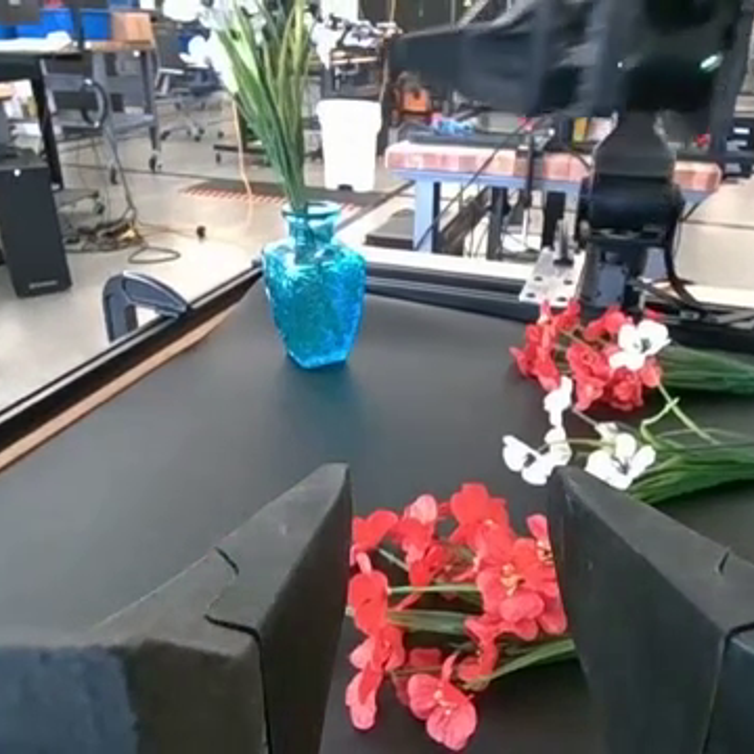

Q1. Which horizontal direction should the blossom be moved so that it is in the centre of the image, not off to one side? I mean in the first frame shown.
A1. Left

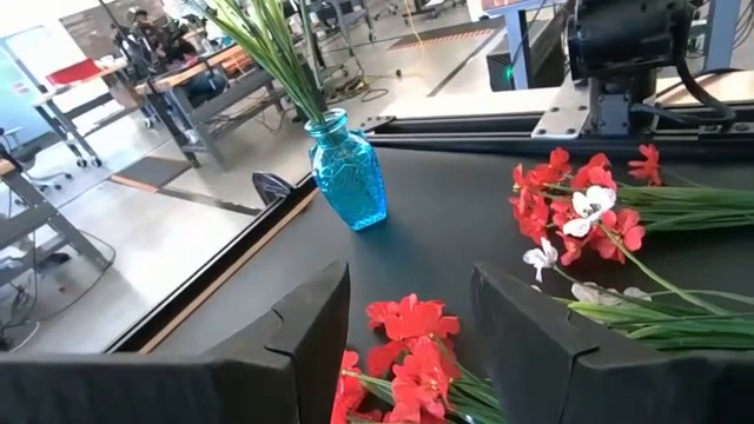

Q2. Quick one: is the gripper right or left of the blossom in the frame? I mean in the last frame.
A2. Left

